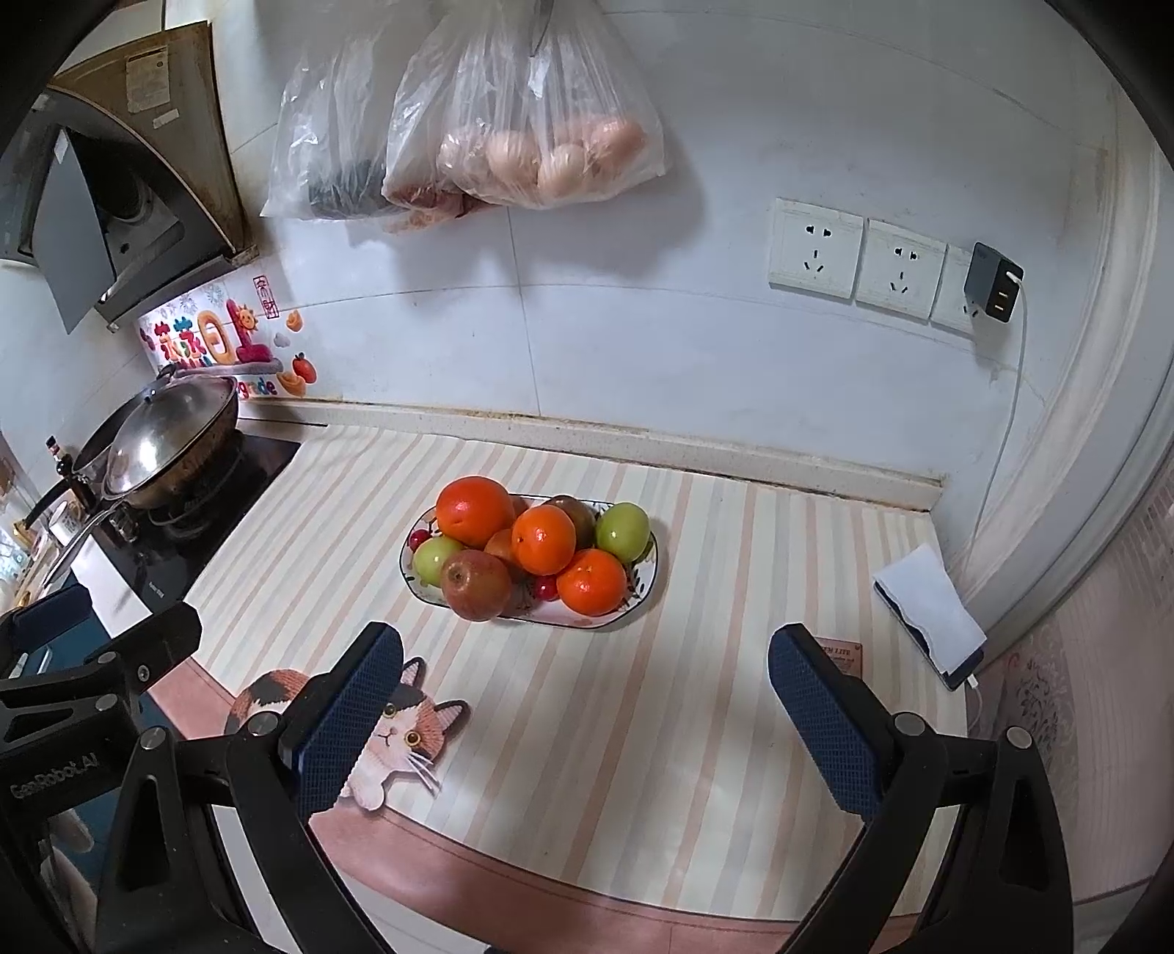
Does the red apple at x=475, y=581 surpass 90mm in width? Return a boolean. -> False
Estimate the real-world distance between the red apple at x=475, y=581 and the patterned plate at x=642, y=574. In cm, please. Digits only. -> 16.7
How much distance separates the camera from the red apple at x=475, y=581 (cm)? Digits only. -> 37.3
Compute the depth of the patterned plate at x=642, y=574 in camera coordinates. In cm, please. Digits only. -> 44.5
